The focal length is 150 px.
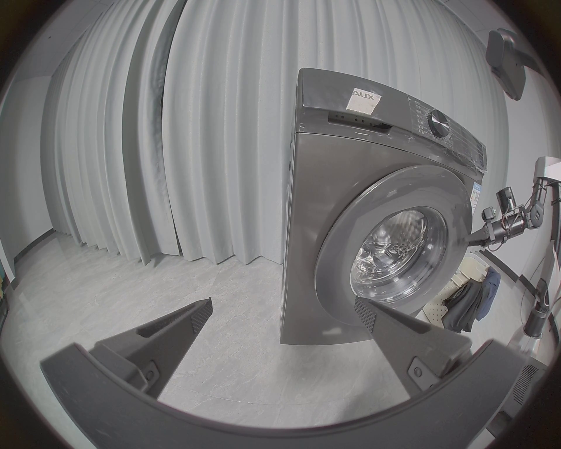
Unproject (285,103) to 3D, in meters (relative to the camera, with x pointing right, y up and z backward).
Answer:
(0.025, 0.570, -0.604)

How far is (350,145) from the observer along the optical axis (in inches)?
9.06

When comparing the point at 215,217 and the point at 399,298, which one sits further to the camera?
the point at 215,217

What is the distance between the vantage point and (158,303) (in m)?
0.621

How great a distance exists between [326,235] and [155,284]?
1.022 m

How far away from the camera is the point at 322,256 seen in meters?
0.292

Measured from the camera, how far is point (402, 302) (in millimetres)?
359

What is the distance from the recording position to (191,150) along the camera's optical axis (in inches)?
27.82

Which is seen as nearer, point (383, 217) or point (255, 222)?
point (383, 217)

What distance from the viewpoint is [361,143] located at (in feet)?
0.741

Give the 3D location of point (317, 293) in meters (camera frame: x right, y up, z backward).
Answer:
(0.088, -0.164, -0.333)

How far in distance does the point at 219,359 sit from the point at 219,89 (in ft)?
4.071

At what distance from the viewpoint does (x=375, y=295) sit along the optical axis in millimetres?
393

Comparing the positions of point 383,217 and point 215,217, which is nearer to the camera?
point 383,217

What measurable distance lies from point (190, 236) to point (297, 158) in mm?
923

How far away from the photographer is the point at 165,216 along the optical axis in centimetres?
83.7

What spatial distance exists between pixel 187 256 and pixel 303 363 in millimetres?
934
